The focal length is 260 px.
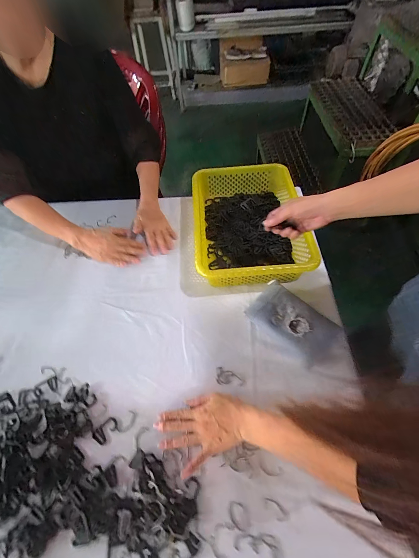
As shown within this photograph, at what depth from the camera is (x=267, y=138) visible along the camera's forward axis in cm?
158.5

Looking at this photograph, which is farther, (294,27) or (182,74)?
(182,74)

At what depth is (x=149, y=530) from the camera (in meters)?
0.372

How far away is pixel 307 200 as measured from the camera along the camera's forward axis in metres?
0.446

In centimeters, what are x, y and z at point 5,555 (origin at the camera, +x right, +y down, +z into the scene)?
(-29.1, 39.6, 36.8)

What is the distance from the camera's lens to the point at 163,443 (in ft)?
1.410

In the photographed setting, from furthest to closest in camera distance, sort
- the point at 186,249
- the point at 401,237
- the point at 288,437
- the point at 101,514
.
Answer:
1. the point at 186,249
2. the point at 401,237
3. the point at 101,514
4. the point at 288,437

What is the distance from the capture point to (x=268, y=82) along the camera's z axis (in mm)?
2247

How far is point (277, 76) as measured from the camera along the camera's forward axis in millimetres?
2218

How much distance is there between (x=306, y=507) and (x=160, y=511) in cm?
21.5

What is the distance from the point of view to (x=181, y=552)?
0.359 meters

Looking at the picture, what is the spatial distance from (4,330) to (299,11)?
2712 mm

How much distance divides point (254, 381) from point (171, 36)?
100.38 inches

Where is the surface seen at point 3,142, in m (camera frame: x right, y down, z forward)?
(-0.515, -0.342, 0.643)

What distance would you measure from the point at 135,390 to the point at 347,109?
1992mm

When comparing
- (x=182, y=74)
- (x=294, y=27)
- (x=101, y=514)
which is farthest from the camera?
(x=182, y=74)

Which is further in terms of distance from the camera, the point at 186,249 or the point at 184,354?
the point at 186,249

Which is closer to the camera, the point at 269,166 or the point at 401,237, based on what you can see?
the point at 401,237

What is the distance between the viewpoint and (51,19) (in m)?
0.764

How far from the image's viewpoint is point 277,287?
0.551m

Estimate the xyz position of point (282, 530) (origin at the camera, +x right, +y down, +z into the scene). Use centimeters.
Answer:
(10.5, 36.0, 36.8)

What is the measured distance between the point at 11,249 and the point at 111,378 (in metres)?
0.487

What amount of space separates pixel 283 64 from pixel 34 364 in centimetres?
275.9
